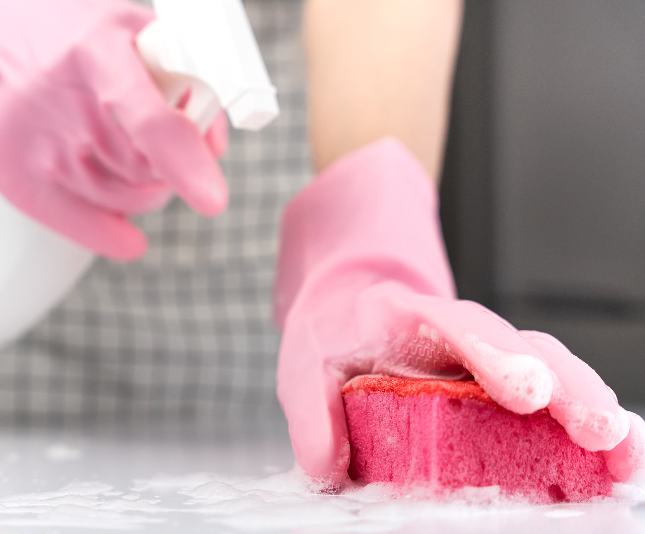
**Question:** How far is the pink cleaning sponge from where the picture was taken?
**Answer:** That's 310 millimetres.

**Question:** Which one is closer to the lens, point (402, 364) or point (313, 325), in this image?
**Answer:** point (402, 364)

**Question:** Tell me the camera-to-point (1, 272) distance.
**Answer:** I'd say 453 millimetres.

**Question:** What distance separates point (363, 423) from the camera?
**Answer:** Around 353 millimetres.

